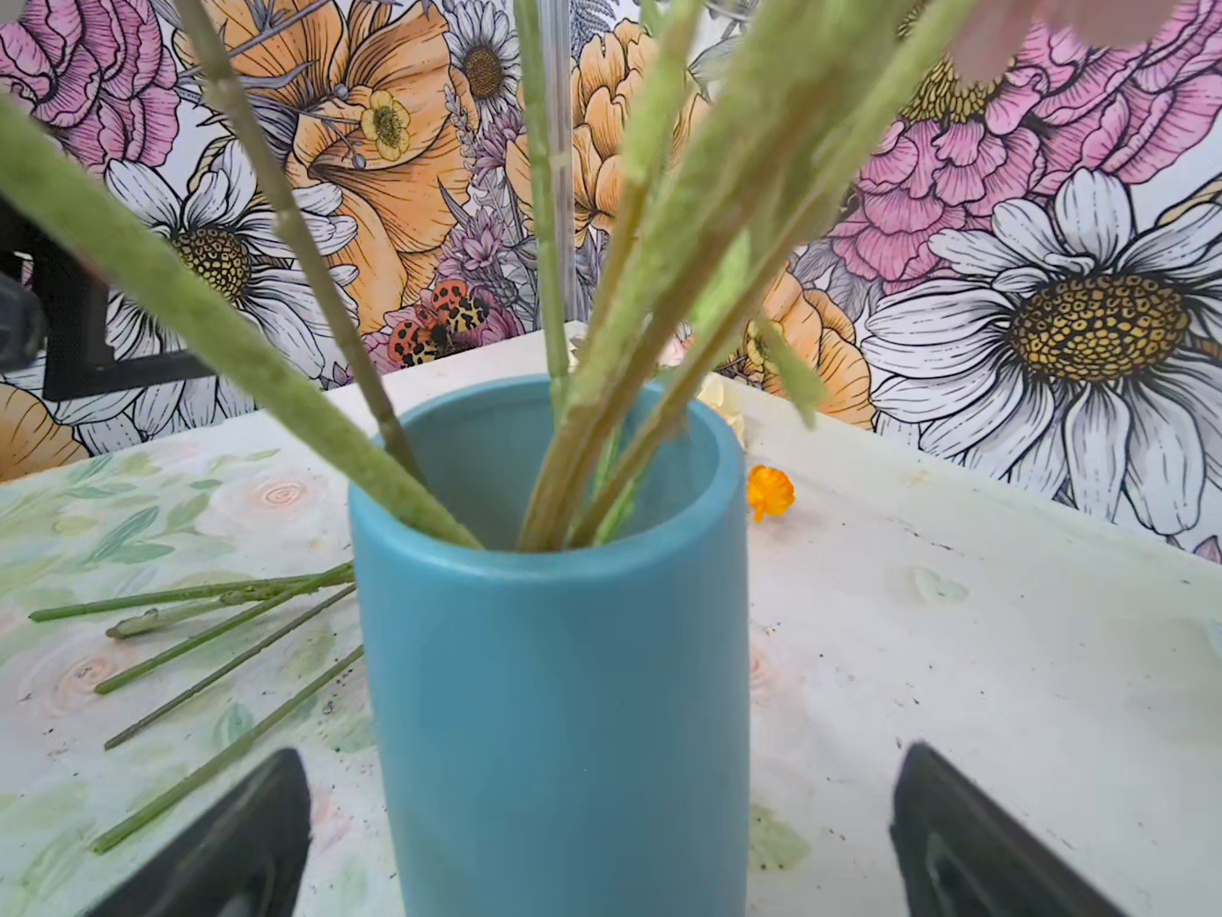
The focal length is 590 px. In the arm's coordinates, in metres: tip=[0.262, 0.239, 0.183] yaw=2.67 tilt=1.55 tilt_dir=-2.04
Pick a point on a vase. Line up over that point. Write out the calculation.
Vase: pixel (557, 659)
Spot straight below the gripper: (593, 781)
Gap right in the image: about -0.004 m
Gap up in the image: about 0.000 m
Image right, in the arm's axes = (cos(yaw), sin(yaw)) = (cos(2.67), sin(2.67)) = (-0.891, 0.454)
Image up, in the arm's axes = (-sin(yaw), cos(yaw)) = (-0.454, -0.891)
Move = gap right * image right + gap up * image up = -0.004 * (-0.891, 0.454) + 0.000 * (-0.454, -0.891) = (0.004, -0.002) m
New position = tip + move = (0.262, 0.239) + (0.004, -0.002) = (0.266, 0.237) m
Length of the move = sqrt(0.004^2 + (-0.002)^2) = 0.004 m
Lined up already (within 0.02 m)? 0.004 < 0.02, so yes
